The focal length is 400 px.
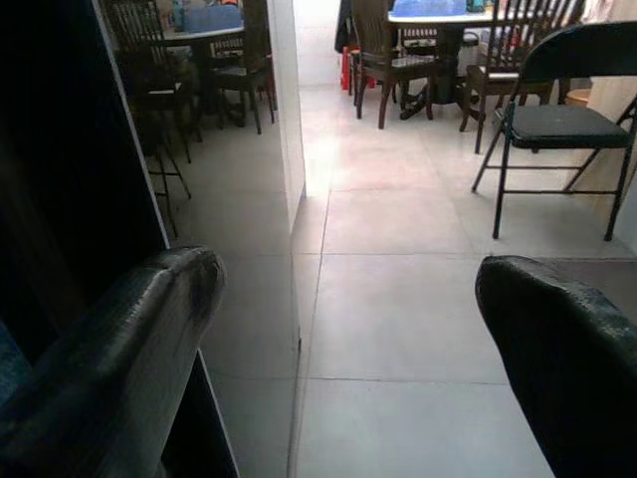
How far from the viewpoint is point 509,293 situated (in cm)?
8.7

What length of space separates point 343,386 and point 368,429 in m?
0.115

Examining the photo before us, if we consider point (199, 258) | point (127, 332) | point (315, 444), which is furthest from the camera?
point (315, 444)

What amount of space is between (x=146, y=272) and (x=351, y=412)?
36.90 inches

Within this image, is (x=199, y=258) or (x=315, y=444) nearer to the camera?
(x=199, y=258)

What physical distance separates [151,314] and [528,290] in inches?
2.79

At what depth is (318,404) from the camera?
3.075 feet

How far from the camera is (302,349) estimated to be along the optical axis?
1.066 meters

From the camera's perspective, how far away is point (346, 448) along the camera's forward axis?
2.824ft

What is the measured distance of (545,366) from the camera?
8.2cm

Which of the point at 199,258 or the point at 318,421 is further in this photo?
the point at 318,421

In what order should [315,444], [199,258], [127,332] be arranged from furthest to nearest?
[315,444] > [199,258] > [127,332]

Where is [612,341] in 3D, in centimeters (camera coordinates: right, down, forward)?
(4.6, 1.7, 6.2)

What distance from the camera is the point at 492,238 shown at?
4.755ft

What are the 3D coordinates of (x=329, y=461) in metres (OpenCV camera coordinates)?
(0.022, 0.477, 0.842)

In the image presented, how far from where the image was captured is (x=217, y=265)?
104 millimetres

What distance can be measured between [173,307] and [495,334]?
75 mm

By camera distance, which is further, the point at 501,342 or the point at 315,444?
the point at 315,444

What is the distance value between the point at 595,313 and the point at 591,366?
0.010m

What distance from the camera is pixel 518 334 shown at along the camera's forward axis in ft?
0.288

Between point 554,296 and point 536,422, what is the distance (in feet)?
0.104

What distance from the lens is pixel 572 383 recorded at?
7.5 cm

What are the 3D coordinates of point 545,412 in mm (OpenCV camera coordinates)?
(46, 36, 82)
